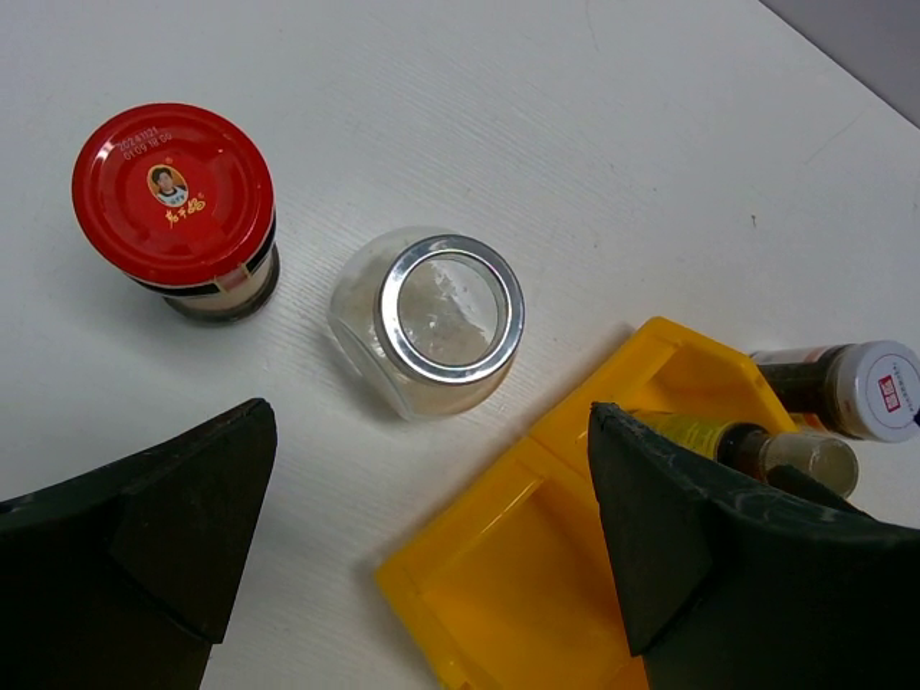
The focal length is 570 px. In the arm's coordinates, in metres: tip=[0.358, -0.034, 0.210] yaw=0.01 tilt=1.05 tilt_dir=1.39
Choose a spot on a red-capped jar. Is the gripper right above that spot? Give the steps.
Red-capped jar: at (173, 194)
Spot straight below the gripper: (338, 419)
Gap right in the image: about -0.075 m
Gap up in the image: about 0.077 m
Image right, in the arm's axes = (cos(yaw), sin(yaw)) = (cos(0.01), sin(0.01)) = (1.000, 0.010)
Image up, in the arm's axes = (-sin(yaw), cos(yaw)) = (-0.010, 1.000)
Move = gap right * image right + gap up * image up = -0.075 * (1.000, 0.010) + 0.077 * (-0.010, 1.000) = (-0.076, 0.076) m
Goal = tip + move = (0.358, -0.034) + (-0.076, 0.076) = (0.282, 0.042) m
Length of the move = sqrt((-0.076)^2 + 0.076^2) = 0.107 m
Lined up (within 0.02 m)? 0.107 >= 0.02, so no
